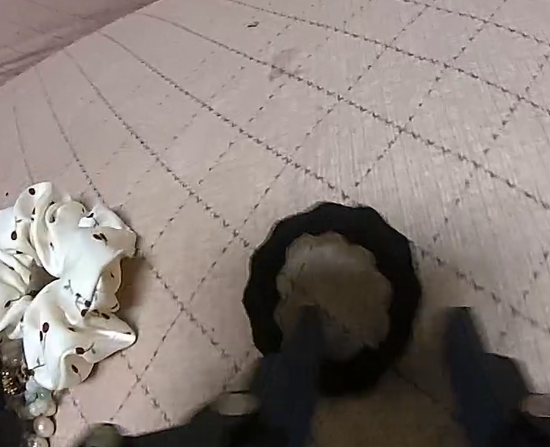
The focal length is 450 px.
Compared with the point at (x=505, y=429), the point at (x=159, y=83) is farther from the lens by nineteen centimetres.
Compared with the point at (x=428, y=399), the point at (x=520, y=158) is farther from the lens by two centimetres.
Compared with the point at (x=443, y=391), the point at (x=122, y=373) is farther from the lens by five centimetres.
